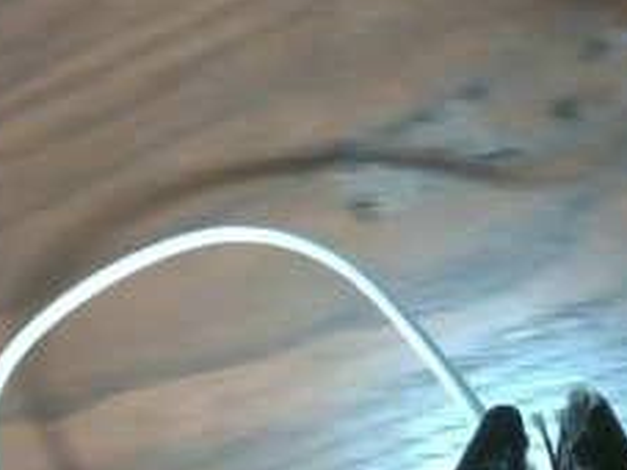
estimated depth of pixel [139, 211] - 19.9 cm
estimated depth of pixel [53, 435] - 21.9 cm
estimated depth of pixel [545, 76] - 16.4 cm
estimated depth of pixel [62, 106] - 19.9 cm
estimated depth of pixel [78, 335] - 21.0 cm
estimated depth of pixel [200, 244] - 19.6 cm
